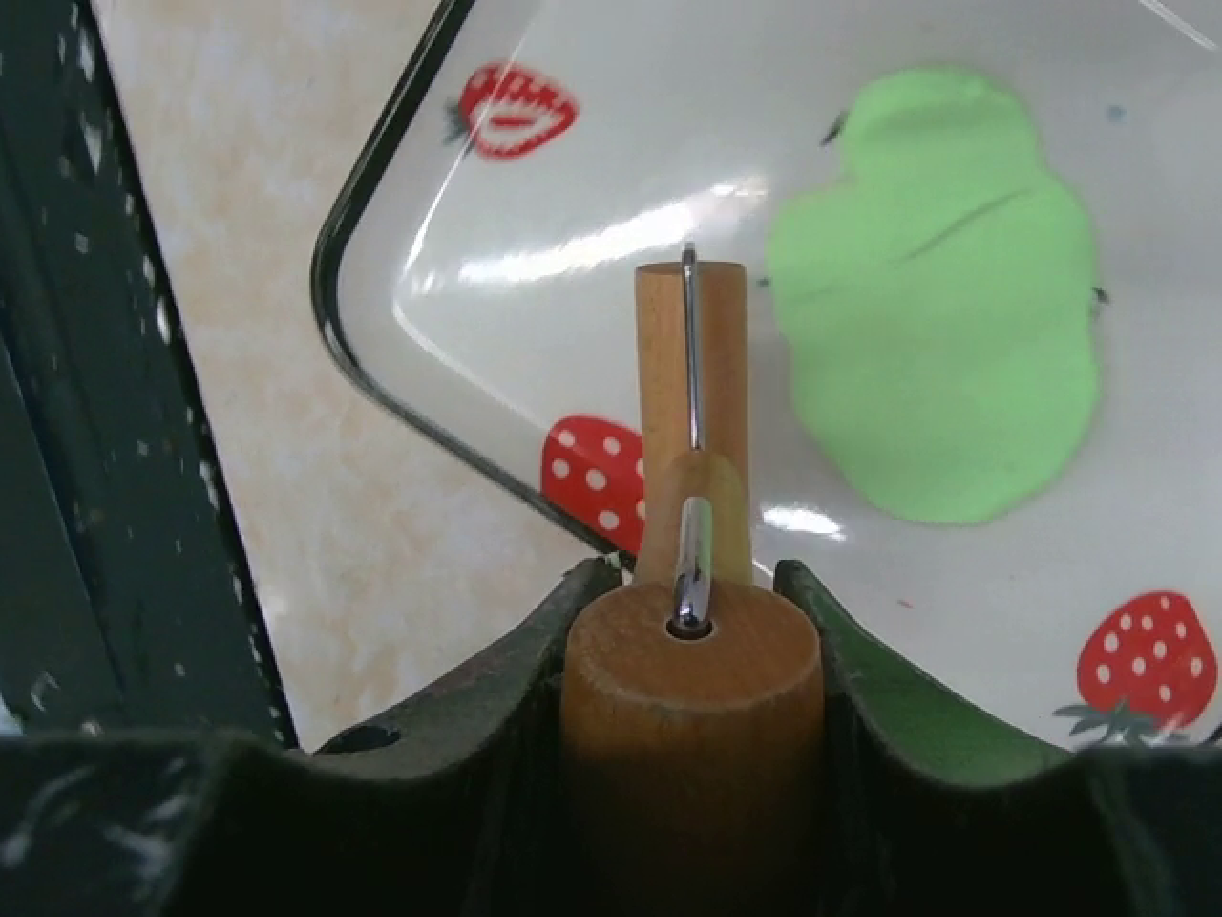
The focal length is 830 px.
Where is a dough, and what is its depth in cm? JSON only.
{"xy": [934, 253], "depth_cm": 27.3}
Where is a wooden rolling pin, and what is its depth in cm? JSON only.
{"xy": [692, 682], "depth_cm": 9.5}
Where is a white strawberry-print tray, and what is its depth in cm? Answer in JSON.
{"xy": [602, 128], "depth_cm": 27.6}
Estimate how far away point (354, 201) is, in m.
0.290
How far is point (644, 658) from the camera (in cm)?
9.9
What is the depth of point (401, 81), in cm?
28.0
